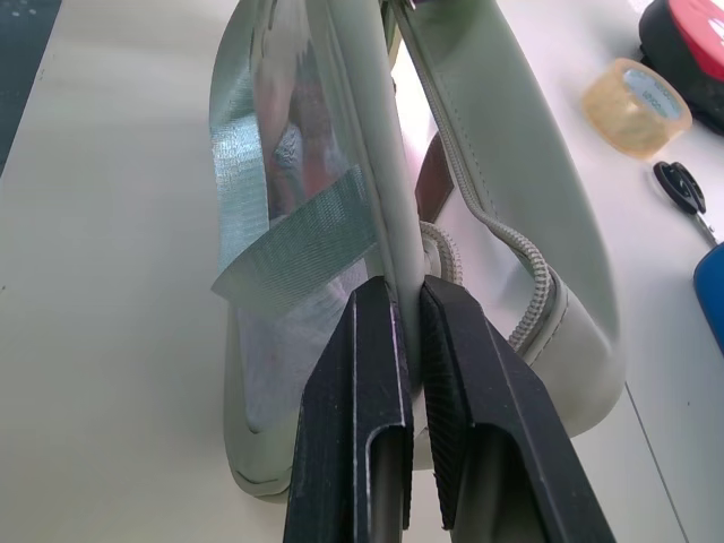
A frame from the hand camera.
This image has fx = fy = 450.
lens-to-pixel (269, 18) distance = 17.4 centimetres
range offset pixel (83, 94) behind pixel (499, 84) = 13.4 centimetres
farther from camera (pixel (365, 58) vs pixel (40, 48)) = Pixel (40, 48)
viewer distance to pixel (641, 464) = 27.7 centimetres
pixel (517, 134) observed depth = 12.3 centimetres
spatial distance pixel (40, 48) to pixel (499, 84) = 28.8 centimetres
